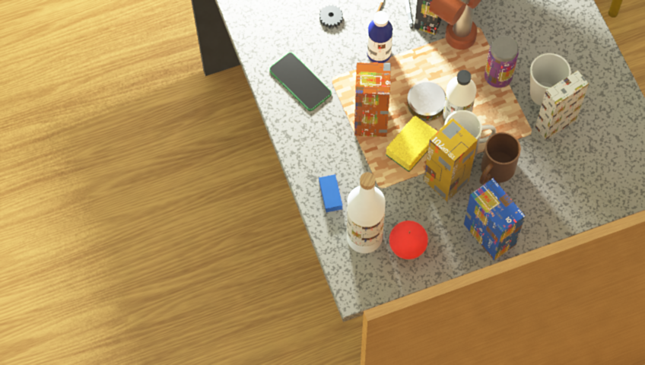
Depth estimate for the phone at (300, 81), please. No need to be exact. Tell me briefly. 3.2 m or so.
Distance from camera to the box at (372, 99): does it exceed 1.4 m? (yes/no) yes
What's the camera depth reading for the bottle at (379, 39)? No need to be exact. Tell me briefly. Estimated at 3.1 m.
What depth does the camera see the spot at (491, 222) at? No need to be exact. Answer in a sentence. That's 2.9 m.
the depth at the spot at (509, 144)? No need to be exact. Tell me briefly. About 3.1 m from the camera.
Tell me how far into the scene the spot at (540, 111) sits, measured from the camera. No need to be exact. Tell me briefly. Close to 3.1 m.
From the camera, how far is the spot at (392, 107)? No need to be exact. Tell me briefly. 3.2 m or so.
